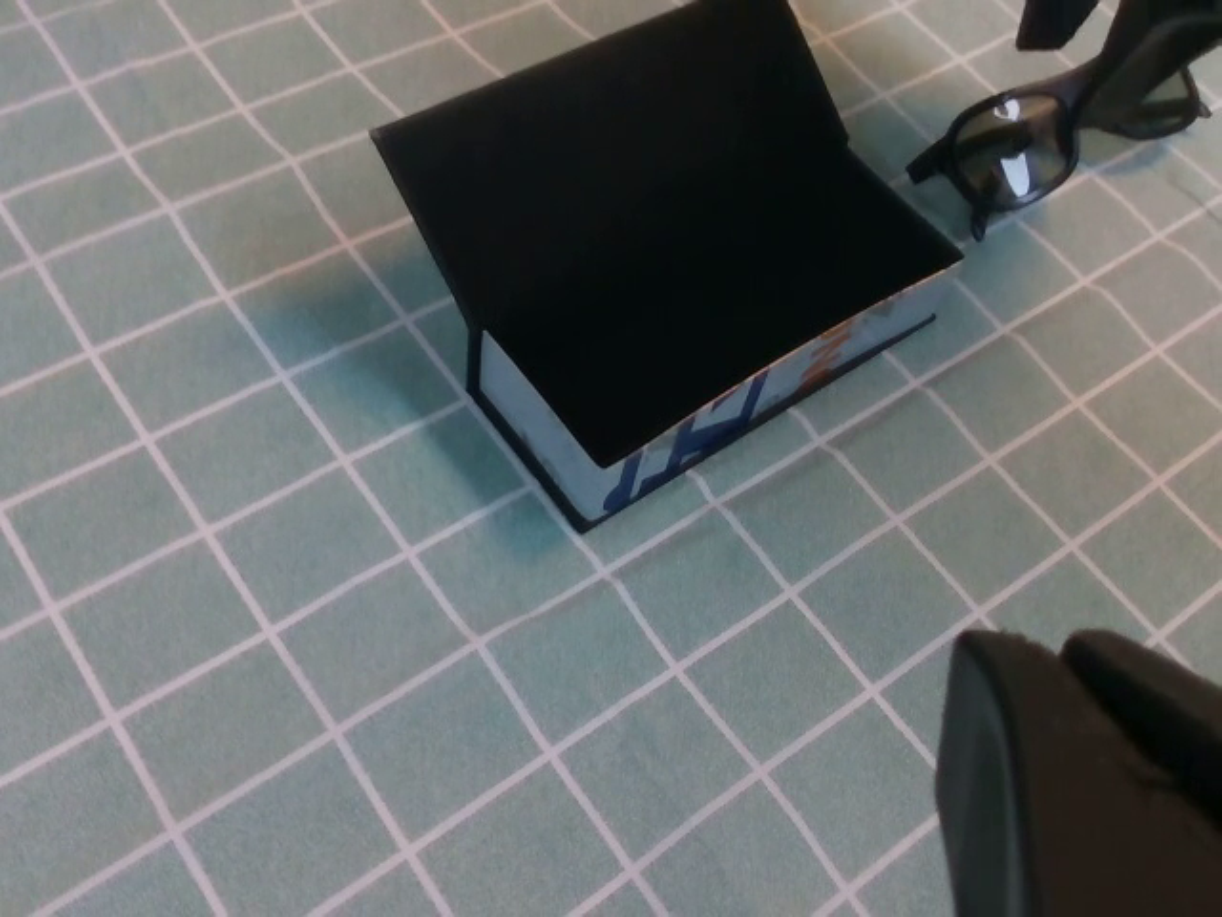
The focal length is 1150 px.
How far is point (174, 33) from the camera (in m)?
0.439
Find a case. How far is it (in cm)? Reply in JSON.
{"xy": [669, 251], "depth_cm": 36.8}
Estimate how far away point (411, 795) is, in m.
0.311
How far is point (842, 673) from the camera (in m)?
0.341
